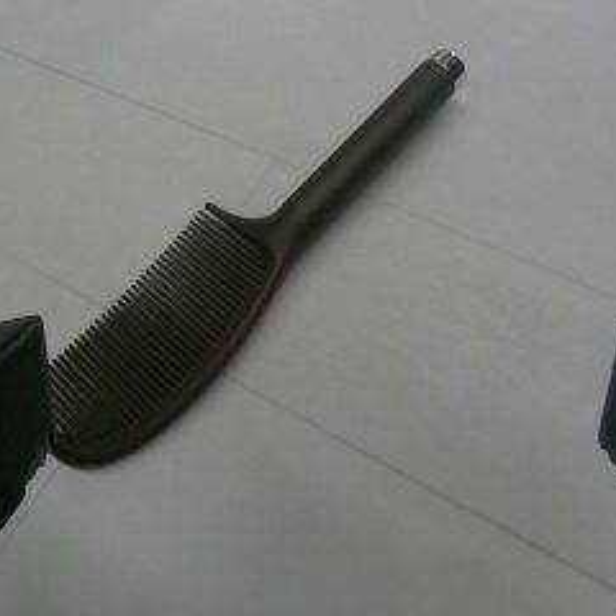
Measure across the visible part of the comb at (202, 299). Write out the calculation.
Real size ≈ 21.9 cm
Edge pixels: (54, 451), (448, 50)
Apparent size = √((448 − 54)² + (451 − 50)²) = 562 px
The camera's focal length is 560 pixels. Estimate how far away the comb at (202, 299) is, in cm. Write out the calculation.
Depth = focal length × real size ÷ apparent size = 560 × 21.9 ÷ 562 = 21.8 cm
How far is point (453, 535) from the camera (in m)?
0.172
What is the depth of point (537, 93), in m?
0.242
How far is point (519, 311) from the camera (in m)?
0.200
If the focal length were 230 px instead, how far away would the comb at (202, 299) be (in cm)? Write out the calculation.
Depth = focal length × real size ÷ apparent size = 230 × 21.9 ÷ 562 = 9.0 cm
